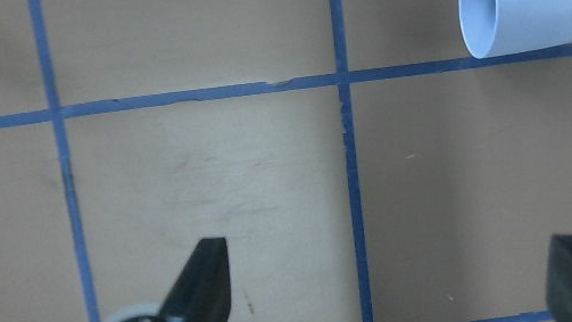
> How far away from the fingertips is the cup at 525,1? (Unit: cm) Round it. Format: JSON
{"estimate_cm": 27}
